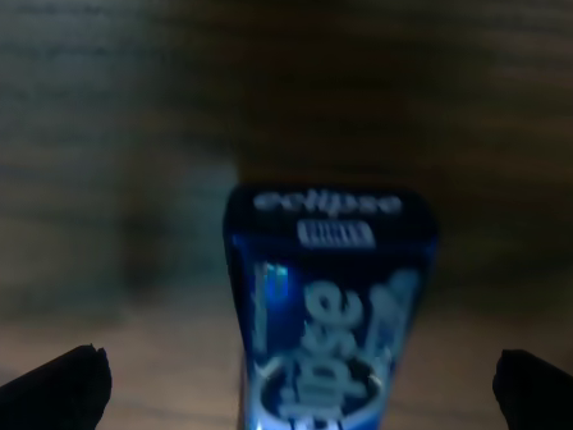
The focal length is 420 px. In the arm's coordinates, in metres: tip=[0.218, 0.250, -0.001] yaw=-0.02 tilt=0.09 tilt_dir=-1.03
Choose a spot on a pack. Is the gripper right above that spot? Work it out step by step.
Pack: at (328, 326)
Where the gripper would land: (307, 351)
Gap right in the picture ≈ 0.004 m
Gap up in the picture ≈ 0.019 m
Picture right, in the arm's axes = (cos(yaw), sin(yaw)) = (cos(-0.02), sin(-0.02)) = (1.000, -0.020)
Picture up, in the arm's axes = (-sin(yaw), cos(yaw)) = (0.020, 1.000)
Move = gap right × picture right + gap up × picture up = 0.004 × (1.000, -0.020) + 0.019 × (0.020, 1.000) = (0.004, 0.019) m
Goal = tip + move = (0.218, 0.250) + (0.004, 0.019) = (0.222, 0.269) m
Distance to move = √(0.004² + 0.019²) = 0.019 m
Lined up (within 0.02 m)? 0.019 < 0.02, so yes
